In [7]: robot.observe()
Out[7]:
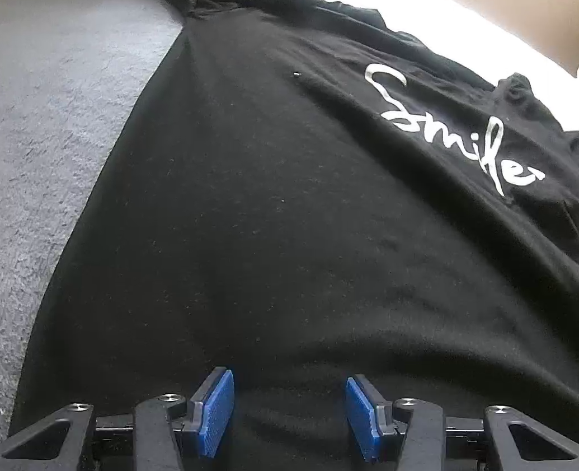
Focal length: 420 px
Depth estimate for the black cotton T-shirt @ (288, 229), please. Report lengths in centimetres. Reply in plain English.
The depth of the black cotton T-shirt @ (288, 229) is 19.3 cm.
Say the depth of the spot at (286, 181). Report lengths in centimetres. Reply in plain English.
The z-distance from the camera to the spot at (286, 181) is 21.2 cm.
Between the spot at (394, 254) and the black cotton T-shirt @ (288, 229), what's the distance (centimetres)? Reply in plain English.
Straight-line distance, the spot at (394, 254) to the black cotton T-shirt @ (288, 229): 5.5 cm.
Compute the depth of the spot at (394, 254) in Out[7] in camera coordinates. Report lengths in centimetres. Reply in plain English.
The spot at (394, 254) in Out[7] appears at a camera distance of 20.2 cm.
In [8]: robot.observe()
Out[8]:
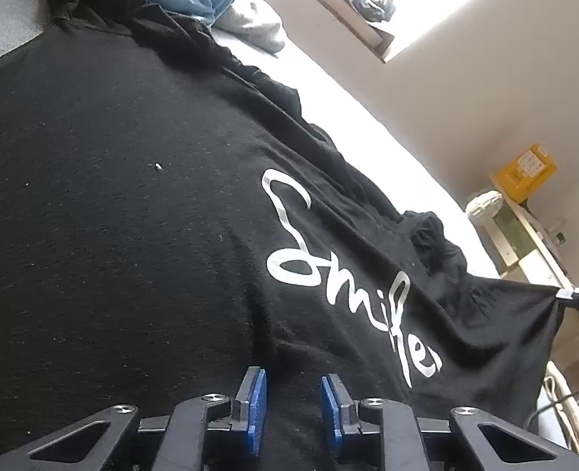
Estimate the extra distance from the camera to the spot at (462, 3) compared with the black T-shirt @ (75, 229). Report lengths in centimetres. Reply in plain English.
Depth-wise, the spot at (462, 3) exceeds the black T-shirt @ (75, 229) by 119.6 cm.
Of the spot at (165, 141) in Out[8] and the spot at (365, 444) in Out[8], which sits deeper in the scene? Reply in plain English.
Of the two, the spot at (165, 141) in Out[8] and the spot at (365, 444) in Out[8], the farther is the spot at (165, 141) in Out[8].
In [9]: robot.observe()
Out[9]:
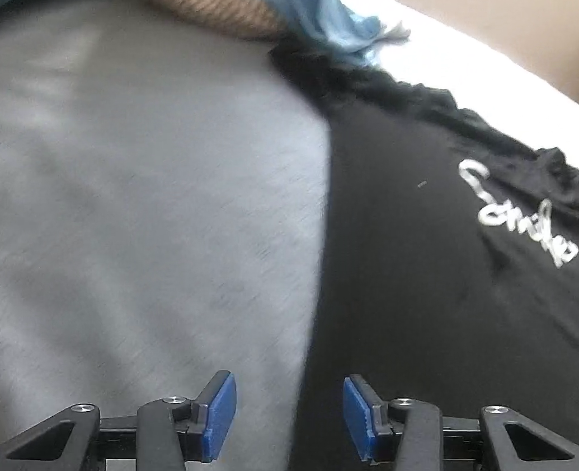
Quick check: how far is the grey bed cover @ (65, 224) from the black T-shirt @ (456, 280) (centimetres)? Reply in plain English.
Measured in 3D, the distance from the grey bed cover @ (65, 224) to the black T-shirt @ (456, 280) is 30.1 cm.
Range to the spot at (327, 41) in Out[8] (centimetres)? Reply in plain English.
Measured from the camera, the spot at (327, 41) in Out[8] is 136.8 cm away.
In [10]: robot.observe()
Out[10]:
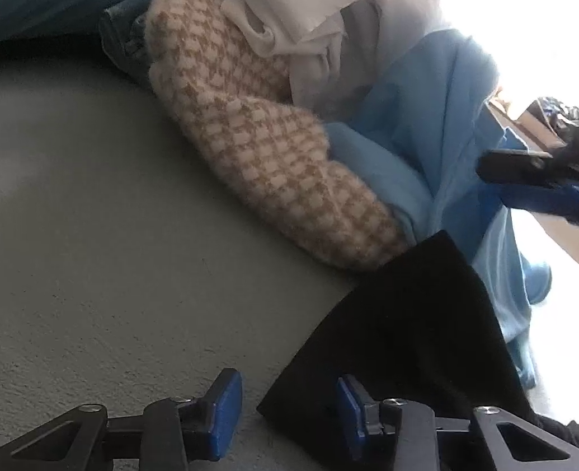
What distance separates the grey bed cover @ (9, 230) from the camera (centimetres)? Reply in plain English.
From the lens, the grey bed cover @ (9, 230) is about 15.6 cm away.
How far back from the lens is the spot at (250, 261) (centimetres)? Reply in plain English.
The spot at (250, 261) is at a depth of 22.1 cm.
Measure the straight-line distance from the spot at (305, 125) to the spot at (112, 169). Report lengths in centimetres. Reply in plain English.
The real-world distance between the spot at (305, 125) and the spot at (112, 169) is approximately 11.9 cm.
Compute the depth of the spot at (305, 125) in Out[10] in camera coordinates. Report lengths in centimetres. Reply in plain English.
From the lens, the spot at (305, 125) in Out[10] is about 24.8 cm away.
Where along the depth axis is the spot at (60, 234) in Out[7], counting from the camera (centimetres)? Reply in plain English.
The scene depth at the spot at (60, 234) in Out[7] is 16.0 cm.
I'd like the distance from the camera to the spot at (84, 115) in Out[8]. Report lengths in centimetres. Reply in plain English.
The z-distance from the camera to the spot at (84, 115) in Out[8] is 17.0 cm.
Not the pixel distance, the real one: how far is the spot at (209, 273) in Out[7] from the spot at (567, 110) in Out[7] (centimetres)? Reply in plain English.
Measured in 3D, the distance from the spot at (209, 273) in Out[7] to the spot at (567, 110) in Out[7] is 69.5 cm.
